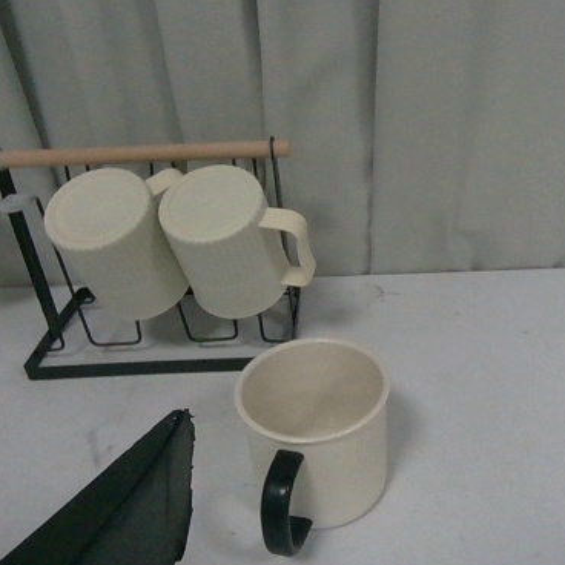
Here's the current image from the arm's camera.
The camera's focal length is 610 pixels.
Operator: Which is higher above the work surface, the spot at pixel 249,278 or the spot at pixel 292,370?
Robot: The spot at pixel 249,278.
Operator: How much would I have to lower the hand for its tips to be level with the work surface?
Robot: 26.1cm.
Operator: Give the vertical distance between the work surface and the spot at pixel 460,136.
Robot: 15.7cm.
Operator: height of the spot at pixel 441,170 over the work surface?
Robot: 12.5cm.
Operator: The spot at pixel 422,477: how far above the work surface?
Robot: 0.0cm.
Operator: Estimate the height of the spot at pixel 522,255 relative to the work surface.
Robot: 2.2cm.
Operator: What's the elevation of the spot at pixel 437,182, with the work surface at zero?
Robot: 11.2cm.
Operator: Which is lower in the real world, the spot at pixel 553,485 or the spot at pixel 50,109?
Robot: The spot at pixel 553,485.
